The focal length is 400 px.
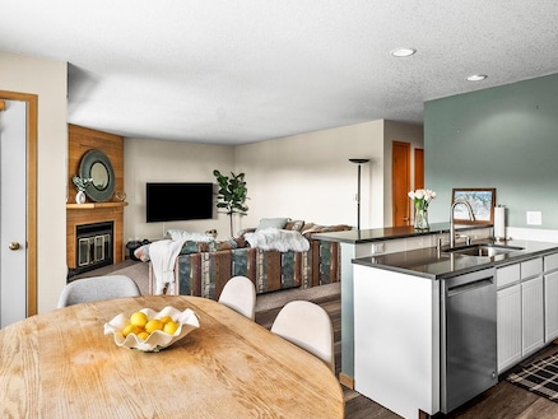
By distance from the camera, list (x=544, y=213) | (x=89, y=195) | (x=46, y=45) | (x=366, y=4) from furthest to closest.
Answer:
(x=89, y=195) > (x=544, y=213) > (x=46, y=45) > (x=366, y=4)

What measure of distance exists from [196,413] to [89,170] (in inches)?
261

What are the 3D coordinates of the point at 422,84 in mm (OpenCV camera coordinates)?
(1424, -1241, 3827)

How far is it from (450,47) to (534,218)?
1.87 meters

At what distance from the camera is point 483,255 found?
340 cm

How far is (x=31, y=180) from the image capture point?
122 inches

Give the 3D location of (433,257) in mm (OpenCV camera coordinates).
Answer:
(1084, 331, 2800)

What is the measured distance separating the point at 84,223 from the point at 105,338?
19.0ft

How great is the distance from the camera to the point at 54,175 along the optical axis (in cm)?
319

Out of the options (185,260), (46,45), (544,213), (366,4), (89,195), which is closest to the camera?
(366,4)

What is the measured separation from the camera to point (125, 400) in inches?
48.5

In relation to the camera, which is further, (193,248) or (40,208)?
(193,248)

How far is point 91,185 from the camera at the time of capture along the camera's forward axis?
6.95 metres

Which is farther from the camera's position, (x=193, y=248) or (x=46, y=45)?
(x=193, y=248)

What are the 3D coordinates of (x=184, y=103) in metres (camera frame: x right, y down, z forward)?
(-1.14, -1.29, 4.81)

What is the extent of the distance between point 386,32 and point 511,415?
2470mm

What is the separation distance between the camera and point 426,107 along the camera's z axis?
4.51 metres

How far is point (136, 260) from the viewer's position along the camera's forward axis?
7.98m

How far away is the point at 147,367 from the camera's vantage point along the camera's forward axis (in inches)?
57.4

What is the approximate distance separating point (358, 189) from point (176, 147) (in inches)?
169

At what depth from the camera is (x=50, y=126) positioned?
10.3ft

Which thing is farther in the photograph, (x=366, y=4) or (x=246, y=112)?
(x=246, y=112)

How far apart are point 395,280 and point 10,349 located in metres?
1.92
